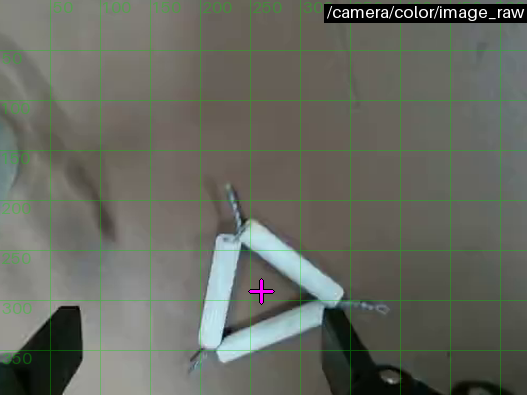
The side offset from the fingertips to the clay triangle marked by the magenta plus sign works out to 1.0 in right.
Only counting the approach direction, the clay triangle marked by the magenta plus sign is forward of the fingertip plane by 1.6 in.
